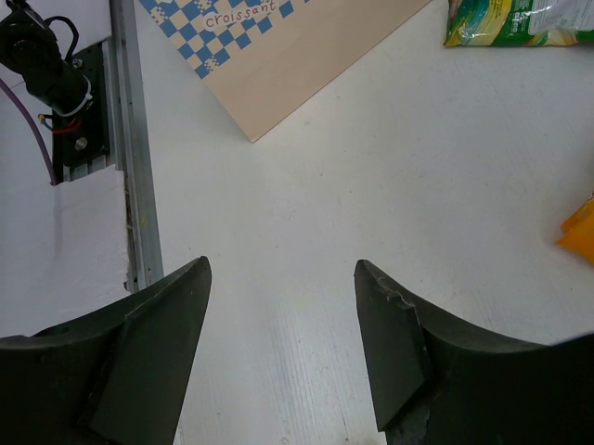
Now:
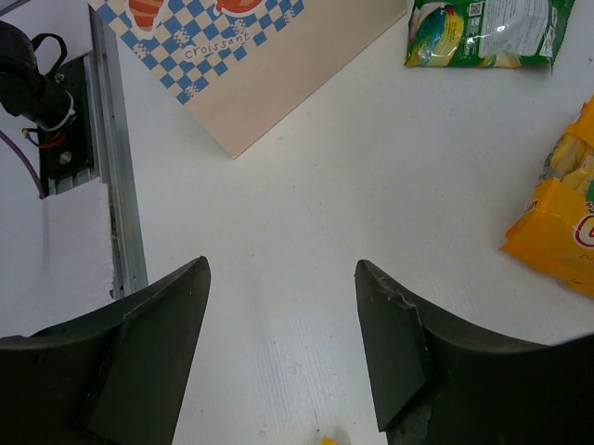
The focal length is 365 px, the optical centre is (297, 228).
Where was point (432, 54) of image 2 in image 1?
[474, 33]
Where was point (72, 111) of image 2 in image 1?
[89, 96]
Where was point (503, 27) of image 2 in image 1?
[558, 1]
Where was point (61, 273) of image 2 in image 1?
[73, 264]
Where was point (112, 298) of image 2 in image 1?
[124, 292]
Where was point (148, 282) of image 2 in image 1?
[164, 274]
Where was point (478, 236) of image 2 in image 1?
[528, 229]
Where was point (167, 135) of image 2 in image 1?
[186, 121]
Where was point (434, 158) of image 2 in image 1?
[477, 144]
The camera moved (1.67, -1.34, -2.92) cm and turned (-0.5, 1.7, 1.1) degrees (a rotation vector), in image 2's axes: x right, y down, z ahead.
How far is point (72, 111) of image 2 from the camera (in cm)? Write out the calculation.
Same point in image 1: (89, 96)
Lens distortion: small
Corrected for the turn = (89, 96) rotated by (0.5, -1.7, -1.1) degrees = (71, 94)
Parallax in y = 94 - 111 = -17 px
Pixels from centre = 94 - 228 = -134 px
Depth = (focal length * move down - pixels from centre * move ahead) / parallax = (365 * (-1.34) - (-134) * (-2.92)) / (-17) = (-489.1 - 391.28) / (-17) = -880.38 / (-17) = 51.8 cm
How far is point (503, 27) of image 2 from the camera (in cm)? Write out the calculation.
Same point in image 1: (558, 1)
Lens distortion: small
Corrected for the turn = (558, 1) rotated by (0.5, -1.7, -1.1) degrees = (539, -4)
Parallax in x = 539 - 503 = 36 px
Pixels from centre = 539 - 297 = 242 px
Depth = (focal length * move right - pixels from centre * move ahead) / parallax = (365 * 1.67 - 242 * (-2.92)) / 36 = (609.55 - (-706.64)) / 36 = 1316.19 / 36 = 36.6 cm
